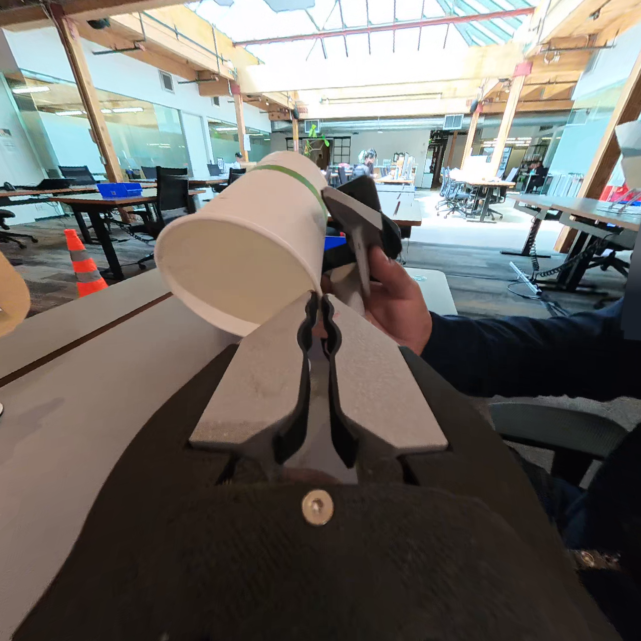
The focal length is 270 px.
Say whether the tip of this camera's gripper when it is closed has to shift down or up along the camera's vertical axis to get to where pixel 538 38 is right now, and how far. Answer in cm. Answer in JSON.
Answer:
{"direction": "up", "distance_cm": 441.0}

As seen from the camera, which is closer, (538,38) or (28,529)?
(28,529)

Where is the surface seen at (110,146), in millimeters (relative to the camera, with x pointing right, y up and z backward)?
(-3763, 3111, -4815)

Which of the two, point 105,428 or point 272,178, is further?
point 105,428

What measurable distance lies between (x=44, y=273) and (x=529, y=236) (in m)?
5.59

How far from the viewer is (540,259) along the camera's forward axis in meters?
3.39

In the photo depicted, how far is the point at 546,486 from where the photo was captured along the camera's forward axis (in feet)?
1.23

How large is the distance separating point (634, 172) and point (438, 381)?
9.357 feet

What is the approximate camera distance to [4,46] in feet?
14.29

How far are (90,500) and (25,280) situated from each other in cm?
382.8

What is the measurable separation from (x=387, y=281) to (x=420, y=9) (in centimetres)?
697.3

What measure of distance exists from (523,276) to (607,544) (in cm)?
316.4

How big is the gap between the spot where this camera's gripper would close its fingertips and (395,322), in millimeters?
122

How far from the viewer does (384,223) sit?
0.20m

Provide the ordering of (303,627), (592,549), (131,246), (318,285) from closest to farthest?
1. (303,627)
2. (318,285)
3. (592,549)
4. (131,246)

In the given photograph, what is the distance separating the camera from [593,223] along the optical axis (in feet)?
6.54

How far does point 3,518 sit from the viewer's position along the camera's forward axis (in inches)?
8.30

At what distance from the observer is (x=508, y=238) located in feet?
14.22

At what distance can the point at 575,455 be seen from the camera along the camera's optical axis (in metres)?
0.44

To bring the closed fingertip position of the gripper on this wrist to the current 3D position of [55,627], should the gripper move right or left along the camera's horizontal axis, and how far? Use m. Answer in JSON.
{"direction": "left", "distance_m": 0.038}

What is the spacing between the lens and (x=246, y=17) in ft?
15.42

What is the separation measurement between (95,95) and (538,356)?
22.509ft

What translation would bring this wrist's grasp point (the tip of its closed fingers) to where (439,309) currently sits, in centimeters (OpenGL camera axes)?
(23.5, 0.8, -37.6)

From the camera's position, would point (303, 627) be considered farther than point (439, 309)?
No

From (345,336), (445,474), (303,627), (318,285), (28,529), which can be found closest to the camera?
(303,627)

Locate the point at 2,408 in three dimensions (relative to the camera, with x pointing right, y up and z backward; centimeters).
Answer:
(-35.8, -9.9, -30.2)

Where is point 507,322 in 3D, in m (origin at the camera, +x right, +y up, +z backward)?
(0.245, -0.002, -0.352)
